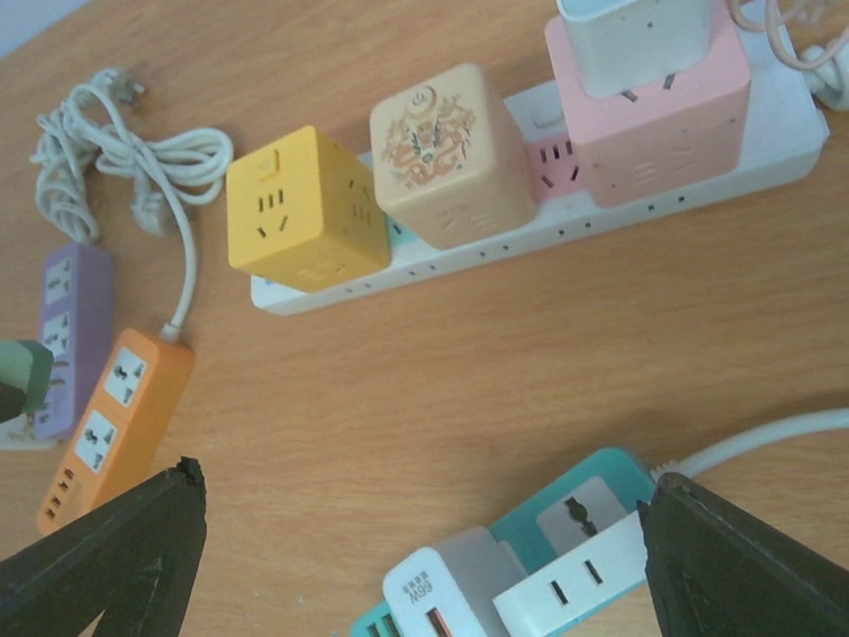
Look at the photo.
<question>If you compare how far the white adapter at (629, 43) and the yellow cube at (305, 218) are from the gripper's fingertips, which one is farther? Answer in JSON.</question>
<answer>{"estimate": "yellow cube"}</answer>
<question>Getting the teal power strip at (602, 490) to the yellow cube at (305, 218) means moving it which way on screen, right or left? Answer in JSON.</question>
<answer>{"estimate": "left"}</answer>
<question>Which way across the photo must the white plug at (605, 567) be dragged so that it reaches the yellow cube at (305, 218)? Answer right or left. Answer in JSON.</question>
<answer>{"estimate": "left"}</answer>
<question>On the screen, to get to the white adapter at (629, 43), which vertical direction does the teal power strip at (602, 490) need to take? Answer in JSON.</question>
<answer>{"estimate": "up"}</answer>
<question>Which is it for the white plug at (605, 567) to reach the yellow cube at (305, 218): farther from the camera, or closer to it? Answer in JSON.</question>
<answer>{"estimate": "farther"}</answer>
